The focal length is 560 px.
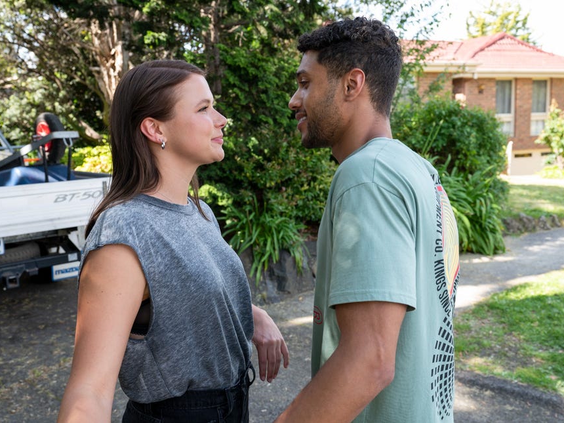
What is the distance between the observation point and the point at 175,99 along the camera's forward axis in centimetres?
184

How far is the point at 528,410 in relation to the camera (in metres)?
3.92

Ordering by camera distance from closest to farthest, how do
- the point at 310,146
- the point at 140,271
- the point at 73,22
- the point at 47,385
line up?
1. the point at 140,271
2. the point at 310,146
3. the point at 47,385
4. the point at 73,22

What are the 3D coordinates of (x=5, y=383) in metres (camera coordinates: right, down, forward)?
(-2.21, 1.37, 4.52)

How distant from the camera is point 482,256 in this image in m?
8.19

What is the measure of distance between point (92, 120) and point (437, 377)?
15886mm

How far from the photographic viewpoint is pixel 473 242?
27.6 feet

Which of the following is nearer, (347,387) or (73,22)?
(347,387)

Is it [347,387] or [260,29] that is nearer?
[347,387]

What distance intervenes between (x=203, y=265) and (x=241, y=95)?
509 centimetres

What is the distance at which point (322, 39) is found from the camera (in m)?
1.73

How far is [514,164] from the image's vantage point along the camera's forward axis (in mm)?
22207

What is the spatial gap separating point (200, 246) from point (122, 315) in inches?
15.0

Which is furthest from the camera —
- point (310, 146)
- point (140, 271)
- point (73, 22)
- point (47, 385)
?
point (73, 22)

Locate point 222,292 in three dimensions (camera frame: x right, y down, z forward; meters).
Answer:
(-0.19, 0.26, 1.78)

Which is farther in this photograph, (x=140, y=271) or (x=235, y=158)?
(x=235, y=158)

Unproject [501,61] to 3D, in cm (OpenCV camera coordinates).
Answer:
(873, -597, 2232)

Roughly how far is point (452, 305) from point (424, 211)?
427 mm

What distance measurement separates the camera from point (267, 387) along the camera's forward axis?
443 cm

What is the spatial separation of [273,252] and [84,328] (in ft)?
17.1

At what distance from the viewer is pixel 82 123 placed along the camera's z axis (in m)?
15.1

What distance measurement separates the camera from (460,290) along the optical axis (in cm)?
662

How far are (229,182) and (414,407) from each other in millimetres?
5699
